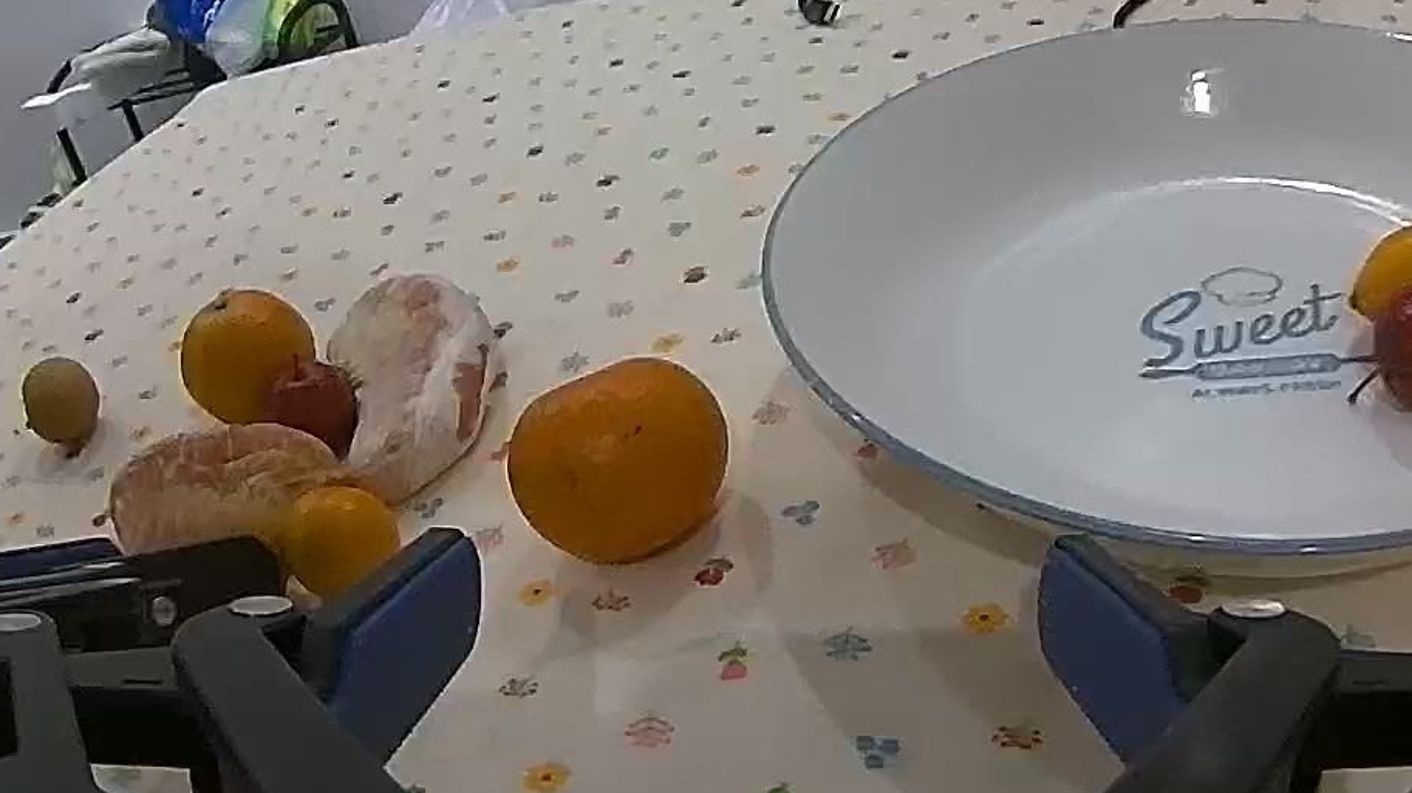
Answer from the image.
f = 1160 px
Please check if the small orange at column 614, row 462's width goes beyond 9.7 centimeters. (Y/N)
N
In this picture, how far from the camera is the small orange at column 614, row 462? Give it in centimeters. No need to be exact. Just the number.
21
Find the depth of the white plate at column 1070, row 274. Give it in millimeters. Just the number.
271
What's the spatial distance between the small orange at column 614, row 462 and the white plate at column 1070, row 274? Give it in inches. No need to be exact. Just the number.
5
